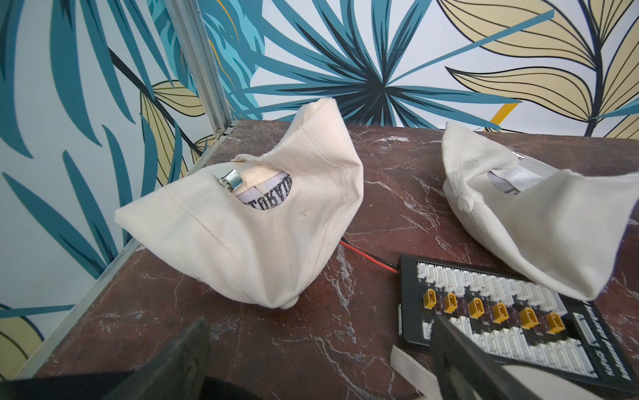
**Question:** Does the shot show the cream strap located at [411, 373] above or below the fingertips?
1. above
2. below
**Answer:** 2

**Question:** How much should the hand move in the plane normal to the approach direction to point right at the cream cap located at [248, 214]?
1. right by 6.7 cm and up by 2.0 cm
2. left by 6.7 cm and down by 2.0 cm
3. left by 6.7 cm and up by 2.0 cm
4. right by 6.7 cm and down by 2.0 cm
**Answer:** 2

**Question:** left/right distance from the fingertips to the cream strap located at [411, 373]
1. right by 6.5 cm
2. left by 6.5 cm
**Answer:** 1

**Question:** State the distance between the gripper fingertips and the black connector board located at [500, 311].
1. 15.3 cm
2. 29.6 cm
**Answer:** 1

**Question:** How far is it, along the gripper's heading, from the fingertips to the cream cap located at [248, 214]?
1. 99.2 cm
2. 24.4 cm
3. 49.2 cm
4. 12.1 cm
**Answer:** 4

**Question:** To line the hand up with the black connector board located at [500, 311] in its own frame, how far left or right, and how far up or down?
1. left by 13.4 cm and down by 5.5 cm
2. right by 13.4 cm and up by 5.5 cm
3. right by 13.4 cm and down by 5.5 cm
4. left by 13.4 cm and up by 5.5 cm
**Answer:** 3

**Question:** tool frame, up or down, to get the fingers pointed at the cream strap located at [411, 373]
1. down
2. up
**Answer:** 1

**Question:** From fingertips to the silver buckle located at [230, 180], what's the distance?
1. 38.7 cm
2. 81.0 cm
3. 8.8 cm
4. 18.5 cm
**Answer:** 4

